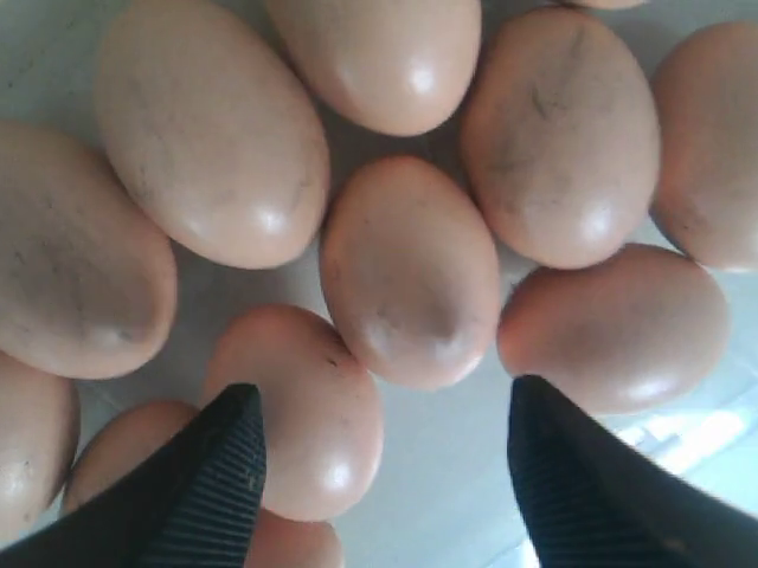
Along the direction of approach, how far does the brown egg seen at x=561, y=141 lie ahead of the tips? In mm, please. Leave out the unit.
18
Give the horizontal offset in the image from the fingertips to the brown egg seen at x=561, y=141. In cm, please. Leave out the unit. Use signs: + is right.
3.6
